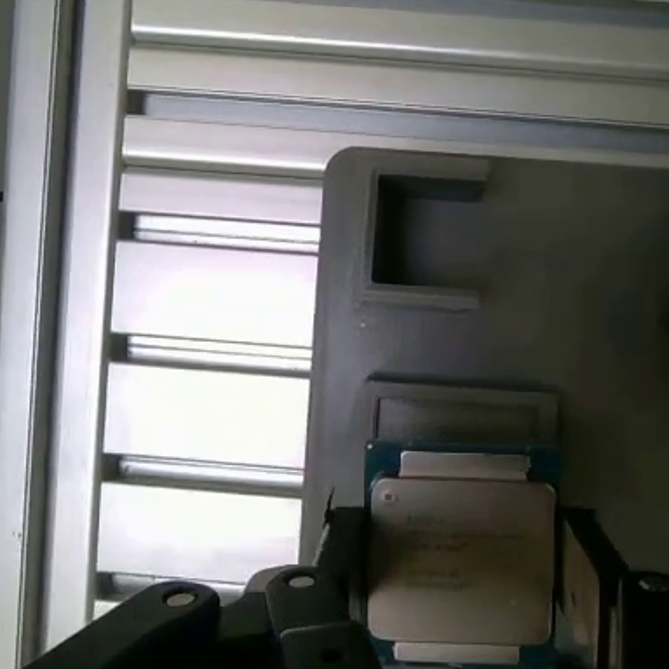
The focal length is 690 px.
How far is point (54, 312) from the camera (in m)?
0.23
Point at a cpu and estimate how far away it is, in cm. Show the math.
Pixel: (462, 565)
Endpoints: (459, 665), (465, 448)
Apparent span = sqrt((465 - 459)^2 + (665 - 448)^2) = 217 px
True span: about 5.0 cm
Depth = focal length * true span / apparent span = 690 * 5.0 / 217 = 15.9 cm
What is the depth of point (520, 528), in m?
0.16
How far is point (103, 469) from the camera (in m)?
0.23
